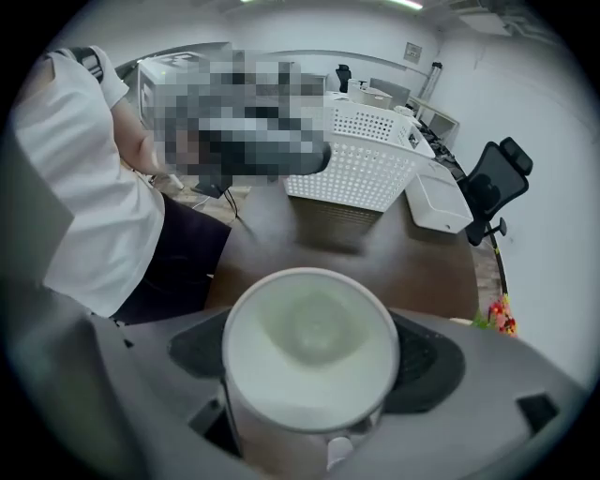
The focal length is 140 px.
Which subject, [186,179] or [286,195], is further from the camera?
[186,179]

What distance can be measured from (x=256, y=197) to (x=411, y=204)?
0.48 m

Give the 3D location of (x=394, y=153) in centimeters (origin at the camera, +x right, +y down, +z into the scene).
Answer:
(16.0, -15.8, 21.2)

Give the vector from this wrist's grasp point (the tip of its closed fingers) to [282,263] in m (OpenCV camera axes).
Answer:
(-0.050, 0.005, 0.217)

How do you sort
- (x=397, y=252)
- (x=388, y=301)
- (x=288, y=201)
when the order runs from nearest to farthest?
(x=388, y=301)
(x=397, y=252)
(x=288, y=201)

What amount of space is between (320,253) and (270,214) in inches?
6.93

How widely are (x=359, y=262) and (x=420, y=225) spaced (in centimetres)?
23.7

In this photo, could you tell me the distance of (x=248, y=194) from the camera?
1.366ft

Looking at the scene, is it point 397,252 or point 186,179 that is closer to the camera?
point 397,252

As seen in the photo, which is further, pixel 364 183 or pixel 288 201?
pixel 288 201

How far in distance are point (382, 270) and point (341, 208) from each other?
0.648ft

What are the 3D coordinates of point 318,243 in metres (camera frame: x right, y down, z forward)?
(0.028, 0.010, 0.344)

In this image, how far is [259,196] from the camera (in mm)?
411

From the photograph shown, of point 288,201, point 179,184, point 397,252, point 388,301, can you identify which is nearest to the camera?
point 388,301

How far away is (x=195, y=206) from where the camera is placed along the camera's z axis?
1.39m

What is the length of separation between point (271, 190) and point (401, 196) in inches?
16.76

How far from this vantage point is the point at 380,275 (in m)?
0.31

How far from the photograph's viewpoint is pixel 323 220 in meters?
0.37

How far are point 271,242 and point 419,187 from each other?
444 mm

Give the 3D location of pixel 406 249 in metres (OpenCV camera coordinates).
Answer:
(0.265, 0.029, 0.332)

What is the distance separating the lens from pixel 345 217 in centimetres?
37.6

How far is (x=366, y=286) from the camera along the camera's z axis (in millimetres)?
298

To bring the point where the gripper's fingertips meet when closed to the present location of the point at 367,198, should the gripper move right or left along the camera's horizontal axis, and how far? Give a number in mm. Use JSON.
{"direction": "right", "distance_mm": 165}

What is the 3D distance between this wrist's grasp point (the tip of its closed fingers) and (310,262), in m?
0.22

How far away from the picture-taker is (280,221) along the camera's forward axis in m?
0.37

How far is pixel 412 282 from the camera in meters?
0.29

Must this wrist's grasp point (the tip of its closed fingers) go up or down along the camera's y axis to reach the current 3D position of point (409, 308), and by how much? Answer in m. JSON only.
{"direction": "down", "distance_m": 0.111}
